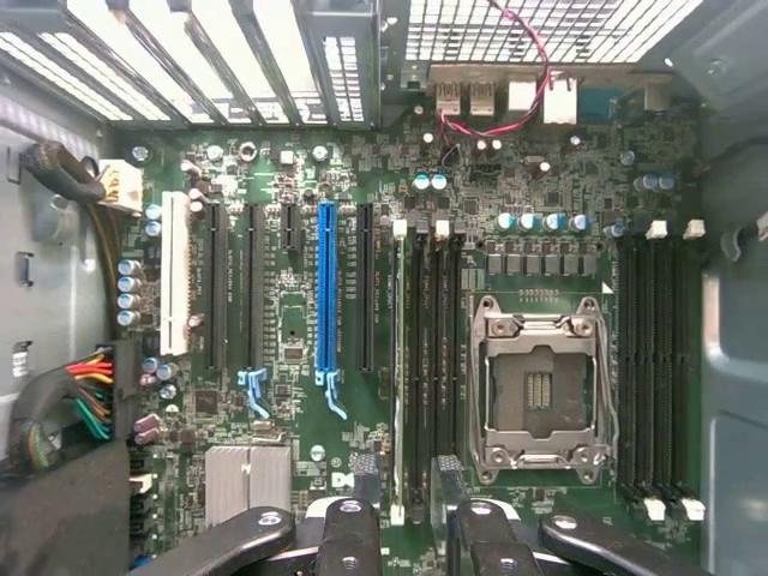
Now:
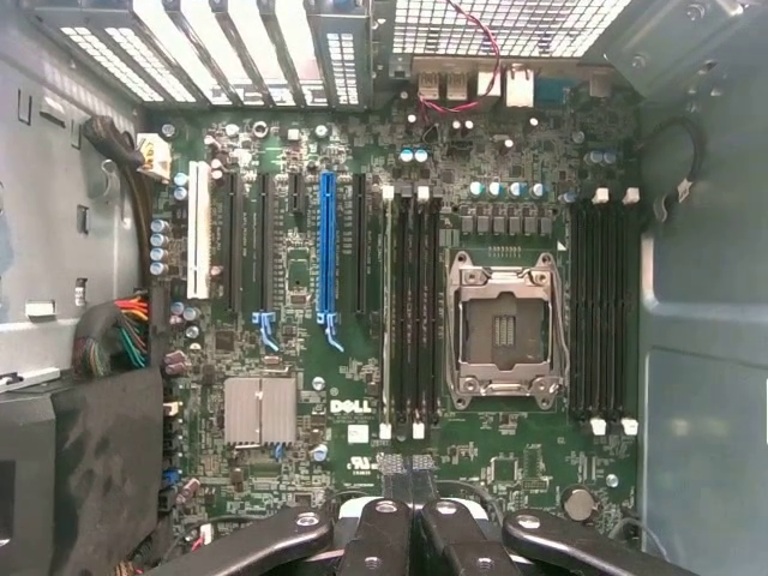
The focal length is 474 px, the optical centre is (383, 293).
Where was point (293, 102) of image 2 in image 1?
[286, 119]
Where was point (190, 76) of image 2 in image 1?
[158, 90]
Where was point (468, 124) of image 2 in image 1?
[495, 143]
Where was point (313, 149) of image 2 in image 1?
[311, 174]
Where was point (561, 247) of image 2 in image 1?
[606, 290]
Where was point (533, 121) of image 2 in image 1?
[574, 140]
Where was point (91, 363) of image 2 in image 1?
[31, 451]
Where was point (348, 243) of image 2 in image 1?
[352, 285]
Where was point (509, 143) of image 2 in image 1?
[545, 166]
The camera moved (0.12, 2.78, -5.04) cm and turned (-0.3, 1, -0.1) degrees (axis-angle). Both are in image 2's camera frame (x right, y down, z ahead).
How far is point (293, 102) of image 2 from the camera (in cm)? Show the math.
Match in image 1: (286, 119)
Lens distortion: small
Without the rotation = (286, 119) rotated by (0.3, -1, 0.1) degrees = (277, 115)
Disparity in x = 277 - 293 = -16 px
Pixels from centre = 277 - 383 = -106 px
Depth = (focal length · move right - pixels from centre · move ahead) / disparity = (474 · 0.12 - (-106) · (-5.04)) / (-16) = (56.88 - 534.24) / (-16) = -477.36 / (-16) = 29.8 cm
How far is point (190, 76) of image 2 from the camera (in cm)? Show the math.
Match in image 1: (158, 90)
Lens distortion: small
Without the rotation = (158, 90) rotated by (0.3, -1, 0.1) degrees = (148, 85)
Disparity in x = 148 - 190 = -42 px
Pixels from centre = 148 - 383 = -235 px
Depth = (focal length · move right - pixels from centre · move ahead) / disparity = (474 · 0.12 - (-235) · (-5.04)) / (-42) = (56.88 - 1184.4) / (-42) = -1127.52 / (-42) = 26.8 cm
